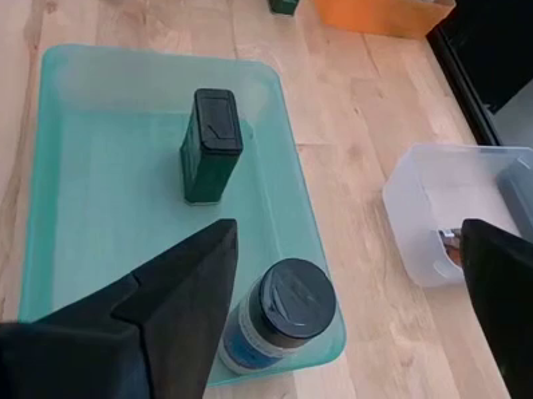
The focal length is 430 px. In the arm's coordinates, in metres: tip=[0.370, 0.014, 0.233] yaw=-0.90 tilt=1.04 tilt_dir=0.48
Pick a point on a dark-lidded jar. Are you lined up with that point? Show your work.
Dark-lidded jar: pixel (284, 312)
Where the gripper would land if lowered vertically: (213, 392)
Offset right in the image ≈ 0.018 m
Offset up in the image ≈ 0.021 m
Image right, in the arm's axes = (cos(yaw), sin(yaw)) = (cos(-0.90), sin(-0.90)) = (0.622, -0.783)
Image up, in the arm's axes = (-sin(yaw), cos(yaw)) = (0.783, 0.622)
Move = offset right × image right + offset up × image up = 0.018 × (0.622, -0.783) + 0.021 × (0.783, 0.622) = (0.028, -0.001) m
Target = tip + move = (0.370, 0.014) + (0.028, -0.001) = (0.398, 0.013) m
Length of the move = √(0.028² + (-0.001)²) = 0.028 m
Lined up (within 0.02 m)? 0.028 ≥ 0.02, so no
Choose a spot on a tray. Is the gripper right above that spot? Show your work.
Tray: pixel (111, 216)
Where the gripper would land if lowered vertically: (213, 392)
Offset right in the image ≈ -0.095 m
Offset up in the image ≈ 0.115 m
Image right, in the arm's axes = (cos(yaw), sin(yaw)) = (cos(-0.90), sin(-0.90)) = (0.622, -0.783)
Image up, in the arm's axes = (-sin(yaw), cos(yaw)) = (0.783, 0.622)
Move = offset right × image right + offset up × image up = -0.095 × (0.622, -0.783) + 0.115 × (0.783, 0.622) = (0.031, 0.146) m
Target = tip + move = (0.370, 0.014) + (0.031, 0.146) = (0.401, 0.160) m
Length of the move = √(0.031² + 0.146²) = 0.149 m
Lined up (within 0.02 m)? 0.149 ≥ 0.02, so no
